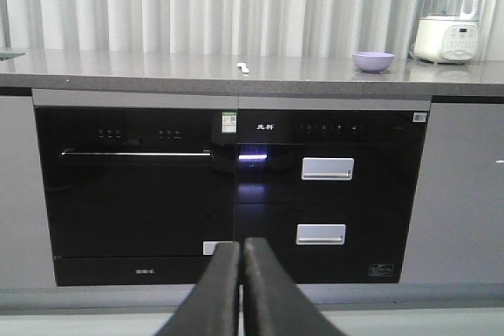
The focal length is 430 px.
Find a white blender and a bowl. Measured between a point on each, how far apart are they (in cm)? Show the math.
White blender: at (446, 38), depth ~ 165.3 cm
Bowl: at (373, 62), depth ~ 138.7 cm
Offset across the image ~ 38.7 cm
Depth offset = 165.3 - 138.7 = 26.6 cm
Distance = sqrt(offset across the image**2 + depth offset**2) = sqrt(38.7**2 + 26.6**2) = 47.0 cm
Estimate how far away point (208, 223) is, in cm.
140.3
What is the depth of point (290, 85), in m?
1.253
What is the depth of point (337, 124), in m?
1.315
